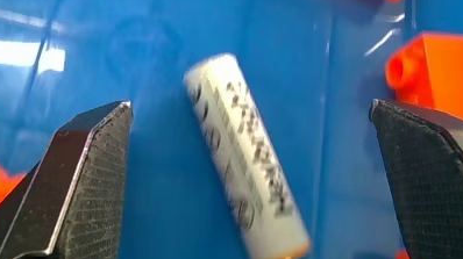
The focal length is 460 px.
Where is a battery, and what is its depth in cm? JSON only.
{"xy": [255, 185], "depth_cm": 10.4}
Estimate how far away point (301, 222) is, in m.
0.111
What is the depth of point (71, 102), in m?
0.115
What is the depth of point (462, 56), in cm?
11.0
